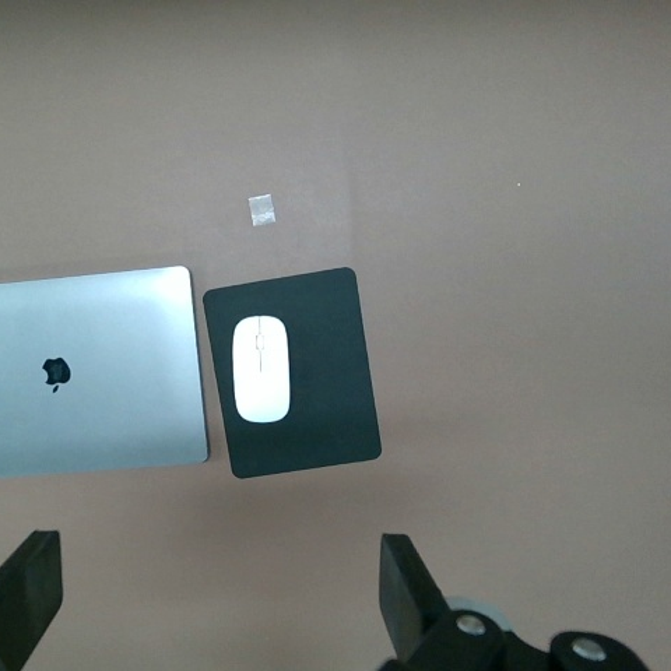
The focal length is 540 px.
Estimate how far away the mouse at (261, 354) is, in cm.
57.1
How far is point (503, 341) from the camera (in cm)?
56.2
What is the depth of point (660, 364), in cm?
55.5
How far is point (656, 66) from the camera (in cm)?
53.2
